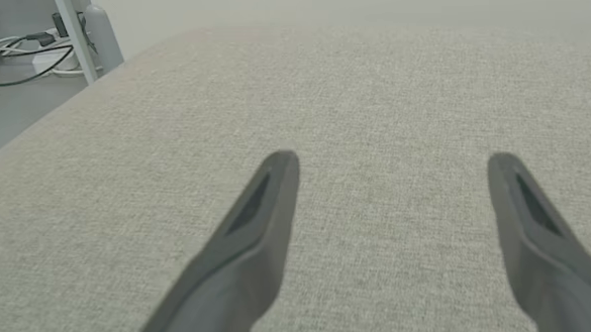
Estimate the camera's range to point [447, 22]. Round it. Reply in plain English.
Approximately 0.73 metres.

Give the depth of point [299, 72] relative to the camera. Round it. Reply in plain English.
I'd say 0.38 metres.

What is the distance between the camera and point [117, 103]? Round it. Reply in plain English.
I'd say 0.39 metres.

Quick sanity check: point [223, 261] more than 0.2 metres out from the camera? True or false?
false

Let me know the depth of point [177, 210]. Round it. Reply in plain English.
About 0.27 metres from the camera.

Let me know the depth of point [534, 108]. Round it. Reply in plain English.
Its depth is about 0.29 metres.

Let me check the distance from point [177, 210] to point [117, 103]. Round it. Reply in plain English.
It comes to 0.15 metres.

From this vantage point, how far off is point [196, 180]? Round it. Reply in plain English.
The camera is 0.29 metres from point [196, 180].

